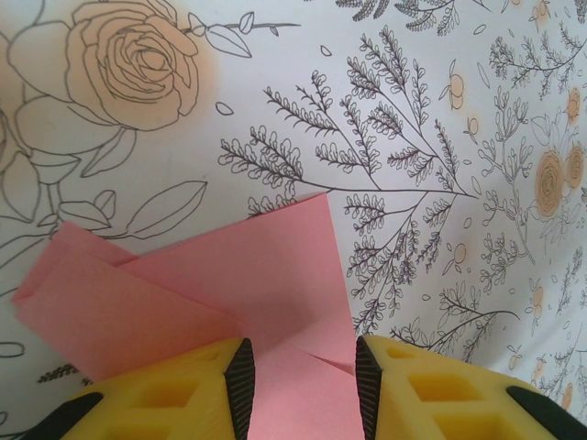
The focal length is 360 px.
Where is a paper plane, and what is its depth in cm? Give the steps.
Pixel: (258, 266)
Opposite edges: (55, 350), (350, 316)
Size in pixels = sqrt((350 - 55)^2 + (350 - 316)^2) = 297 px
True size ≈ 7.9 cm
Depth = focal length * true size / size in pixels = 360 * 7.9 / 297 = 9.6 cm
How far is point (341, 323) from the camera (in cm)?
11.4
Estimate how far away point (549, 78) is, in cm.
19.4
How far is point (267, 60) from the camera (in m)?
0.092
